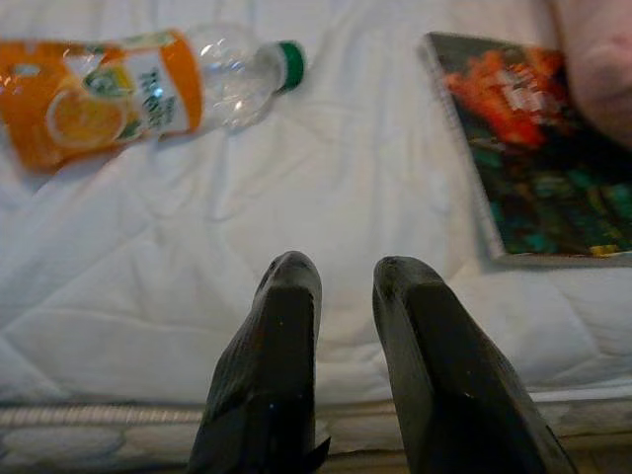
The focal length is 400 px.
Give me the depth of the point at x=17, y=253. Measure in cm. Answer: 19.8 cm
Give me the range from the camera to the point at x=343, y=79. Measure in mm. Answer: 288 mm
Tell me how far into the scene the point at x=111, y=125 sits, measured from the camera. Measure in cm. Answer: 21.3 cm
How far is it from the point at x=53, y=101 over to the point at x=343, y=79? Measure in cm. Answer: 18.1 cm
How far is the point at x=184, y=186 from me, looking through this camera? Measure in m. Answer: 0.225 m
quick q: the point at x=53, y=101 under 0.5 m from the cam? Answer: yep
